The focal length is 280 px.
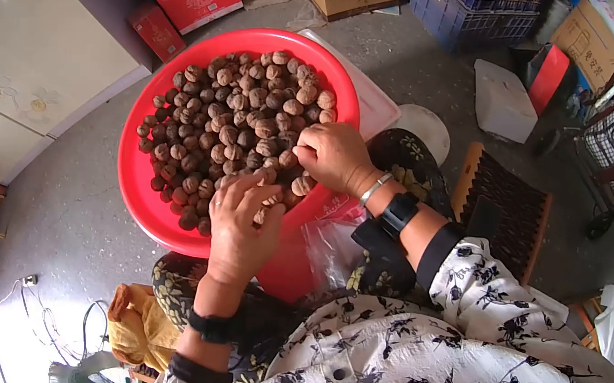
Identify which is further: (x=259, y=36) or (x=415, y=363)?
(x=259, y=36)

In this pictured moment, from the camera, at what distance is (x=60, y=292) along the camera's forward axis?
0.994 metres

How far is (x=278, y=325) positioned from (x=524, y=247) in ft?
1.932

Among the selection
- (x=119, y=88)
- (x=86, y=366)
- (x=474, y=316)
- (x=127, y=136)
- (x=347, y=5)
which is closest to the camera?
(x=474, y=316)

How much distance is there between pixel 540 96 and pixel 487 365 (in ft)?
3.701

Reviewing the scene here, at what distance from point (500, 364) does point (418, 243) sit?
0.642ft

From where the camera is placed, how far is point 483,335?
0.228 metres

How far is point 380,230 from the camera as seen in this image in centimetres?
36.9

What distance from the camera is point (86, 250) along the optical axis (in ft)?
3.316

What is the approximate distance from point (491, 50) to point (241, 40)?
3.648ft

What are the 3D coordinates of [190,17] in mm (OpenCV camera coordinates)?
(-547, -844, 1093)

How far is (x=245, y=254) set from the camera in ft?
1.081

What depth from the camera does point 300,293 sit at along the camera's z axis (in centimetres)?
51.8

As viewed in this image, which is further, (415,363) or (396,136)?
(396,136)

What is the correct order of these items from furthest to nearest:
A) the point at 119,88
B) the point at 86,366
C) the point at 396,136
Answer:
the point at 119,88, the point at 86,366, the point at 396,136

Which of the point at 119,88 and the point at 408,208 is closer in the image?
the point at 408,208

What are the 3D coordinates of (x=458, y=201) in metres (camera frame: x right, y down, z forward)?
(0.339, 0.019, 0.572)

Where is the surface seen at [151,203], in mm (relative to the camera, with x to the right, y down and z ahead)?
(-303, 20, 495)

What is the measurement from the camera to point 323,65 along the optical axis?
0.519 metres

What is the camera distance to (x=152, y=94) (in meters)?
0.552

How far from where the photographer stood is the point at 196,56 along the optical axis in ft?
1.896

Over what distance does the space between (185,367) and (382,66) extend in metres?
1.148

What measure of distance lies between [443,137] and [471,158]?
0.227 metres
